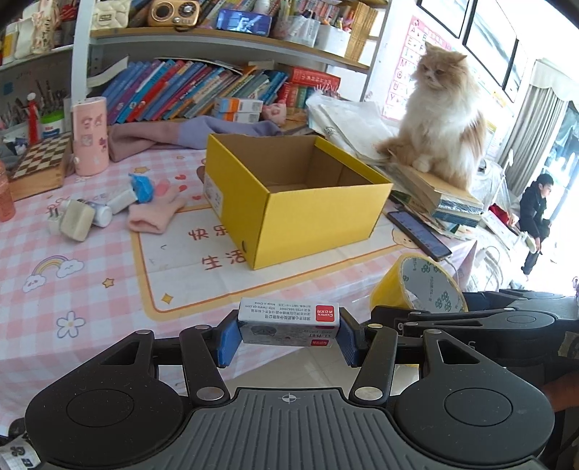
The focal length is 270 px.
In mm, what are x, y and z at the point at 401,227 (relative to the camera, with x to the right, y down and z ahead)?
(236, -48, 544)

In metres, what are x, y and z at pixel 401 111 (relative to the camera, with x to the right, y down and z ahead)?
(0.661, -0.832, 1.374)

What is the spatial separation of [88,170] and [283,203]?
0.46 meters

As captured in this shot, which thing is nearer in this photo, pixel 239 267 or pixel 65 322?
pixel 65 322

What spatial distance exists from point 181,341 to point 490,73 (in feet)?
8.71

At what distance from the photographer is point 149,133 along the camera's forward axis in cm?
56.5

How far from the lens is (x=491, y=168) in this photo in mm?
2047

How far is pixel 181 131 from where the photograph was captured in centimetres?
60.1

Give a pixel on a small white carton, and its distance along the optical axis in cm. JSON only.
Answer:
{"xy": [288, 321], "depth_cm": 12.7}

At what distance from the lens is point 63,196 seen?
0.38 meters

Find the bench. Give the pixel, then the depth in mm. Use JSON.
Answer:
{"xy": [90, 289], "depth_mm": 262}

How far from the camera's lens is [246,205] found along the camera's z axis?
1.094 ft

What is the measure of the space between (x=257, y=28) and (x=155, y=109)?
0.38 meters

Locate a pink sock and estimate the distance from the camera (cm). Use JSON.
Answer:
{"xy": [156, 213], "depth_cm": 37.1}

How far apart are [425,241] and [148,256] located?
0.51m

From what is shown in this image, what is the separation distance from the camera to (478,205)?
22.06 inches

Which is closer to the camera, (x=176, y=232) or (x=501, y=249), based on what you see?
(x=176, y=232)

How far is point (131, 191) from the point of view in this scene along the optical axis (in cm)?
37.0

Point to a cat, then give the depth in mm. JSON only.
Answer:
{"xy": [440, 119], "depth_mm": 479}

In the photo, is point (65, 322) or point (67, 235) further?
point (67, 235)

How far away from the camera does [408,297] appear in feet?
0.58
